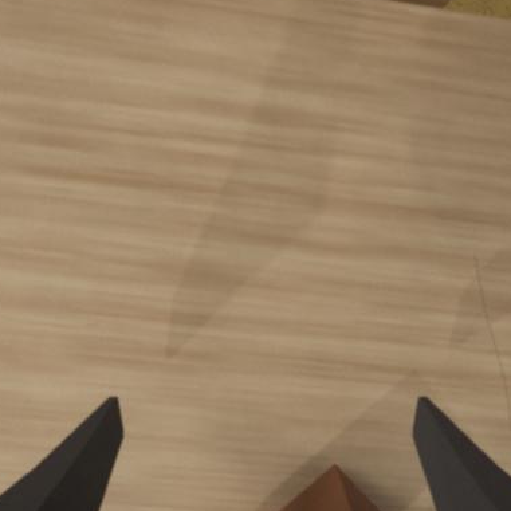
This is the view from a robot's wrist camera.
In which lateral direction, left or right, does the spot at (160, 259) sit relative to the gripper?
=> left
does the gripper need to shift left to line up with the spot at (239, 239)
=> yes
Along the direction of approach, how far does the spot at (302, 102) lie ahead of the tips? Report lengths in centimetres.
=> 5.2 centimeters
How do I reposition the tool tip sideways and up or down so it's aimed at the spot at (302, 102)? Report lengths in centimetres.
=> right: 1.3 centimeters / up: 9.6 centimeters
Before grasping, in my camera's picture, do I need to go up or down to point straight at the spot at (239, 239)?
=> up
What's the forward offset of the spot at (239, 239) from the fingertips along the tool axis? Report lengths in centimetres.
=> 3.8 centimeters
